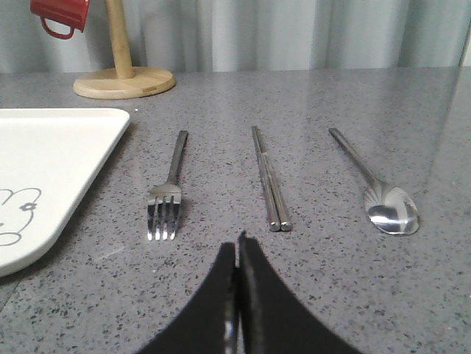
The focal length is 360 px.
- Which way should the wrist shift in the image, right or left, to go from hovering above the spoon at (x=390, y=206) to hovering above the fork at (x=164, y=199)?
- Left
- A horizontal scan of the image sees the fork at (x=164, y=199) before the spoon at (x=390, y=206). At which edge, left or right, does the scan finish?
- Right
